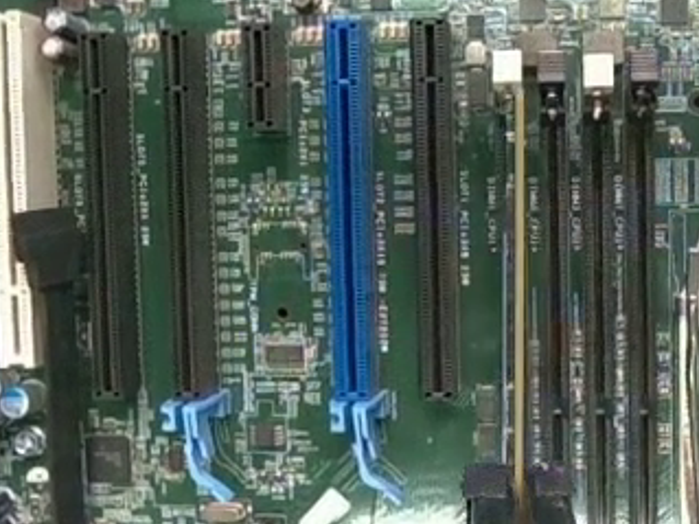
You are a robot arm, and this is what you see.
**Question:** Estimate how far from the lens point <233, 268> is. (Unit: centimetres) Tell me briefly.
**Answer:** Close to 22.3 cm.

**Question:** Estimate how far from the lens point <189, 457> is. (Unit: centimetres) Tell me briefly.
**Answer:** Close to 21.2 cm.

**Question:** Estimate how far from the lens point <156, 191> is. (Unit: centimetres) Tell me briefly.
**Answer:** Close to 22.5 cm.

**Question:** Estimate how far from the lens point <640, 44> is. (Unit: centimetres) Tell me briefly.
**Answer:** Close to 19.5 cm.

**Question:** Estimate how far from the lens point <312, 185> is. (Unit: centimetres) Tell me briefly.
**Answer:** Close to 21.7 cm.

